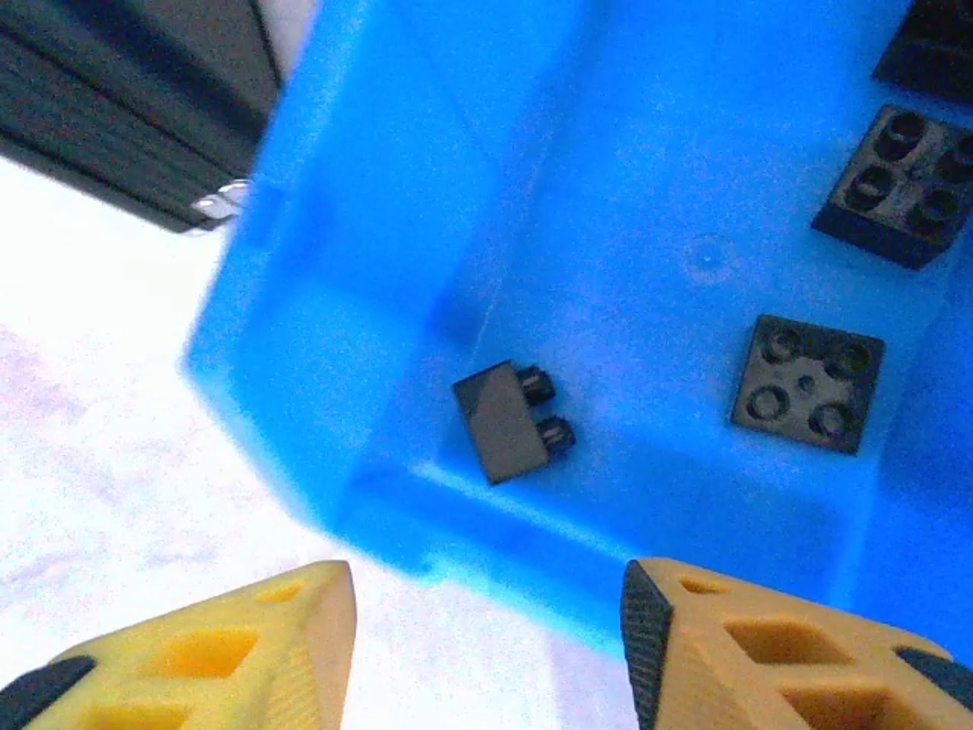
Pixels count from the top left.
- Which side of the image, left or right, is nearer to the black cube-shaped Lego brick near [809, 373]?
- Right.
- Is the black cube-shaped Lego brick near [809, 373] in the direction the gripper goes when it moves left in the camera image?
- No.
